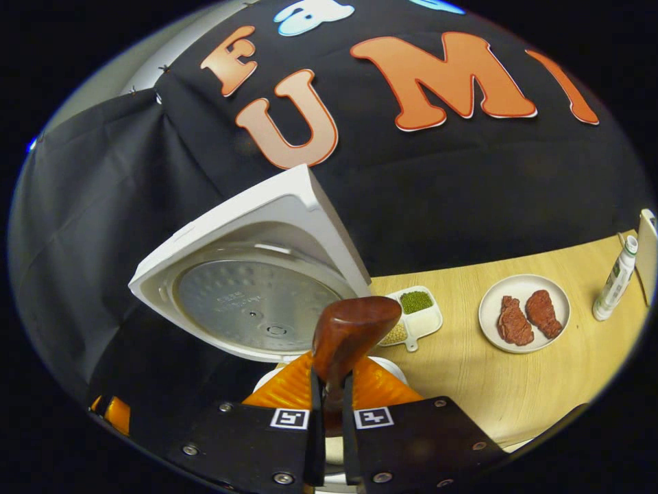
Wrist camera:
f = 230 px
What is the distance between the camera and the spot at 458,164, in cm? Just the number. 43.2
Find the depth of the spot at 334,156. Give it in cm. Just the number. 55.3
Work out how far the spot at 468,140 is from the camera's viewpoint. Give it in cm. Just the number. 38.1
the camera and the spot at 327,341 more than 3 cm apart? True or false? True
